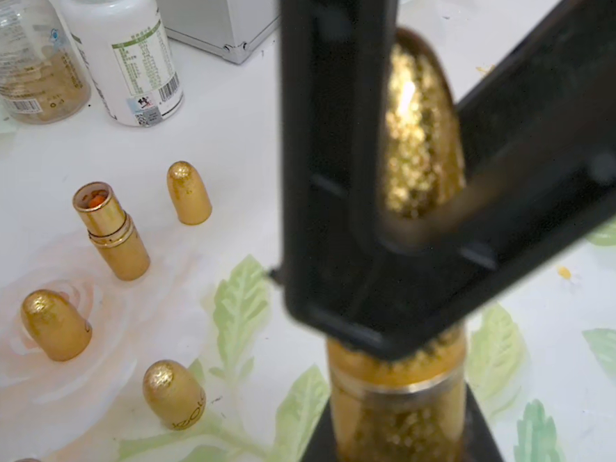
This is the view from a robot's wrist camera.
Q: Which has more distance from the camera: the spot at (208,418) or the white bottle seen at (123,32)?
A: The white bottle seen at (123,32).
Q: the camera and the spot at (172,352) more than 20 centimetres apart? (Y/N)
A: Y.
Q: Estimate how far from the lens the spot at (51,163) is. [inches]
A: 13.4 inches.
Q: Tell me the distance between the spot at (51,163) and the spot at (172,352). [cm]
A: 15.6 centimetres.
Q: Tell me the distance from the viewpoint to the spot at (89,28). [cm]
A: 29.0 centimetres.
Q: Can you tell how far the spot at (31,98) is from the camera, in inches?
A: 13.4 inches.
